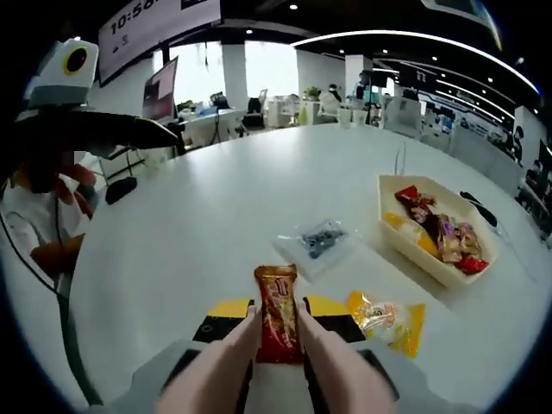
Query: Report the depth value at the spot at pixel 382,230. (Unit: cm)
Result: 16.4
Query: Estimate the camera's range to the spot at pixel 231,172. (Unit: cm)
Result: 33.9
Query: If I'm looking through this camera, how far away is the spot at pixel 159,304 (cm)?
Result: 12.7
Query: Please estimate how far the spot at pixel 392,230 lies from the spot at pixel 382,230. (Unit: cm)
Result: 1.6
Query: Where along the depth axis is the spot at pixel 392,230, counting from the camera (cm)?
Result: 14.8
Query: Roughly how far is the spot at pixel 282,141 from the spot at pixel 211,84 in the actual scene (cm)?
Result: 446.3
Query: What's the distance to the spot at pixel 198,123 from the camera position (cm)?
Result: 163.9
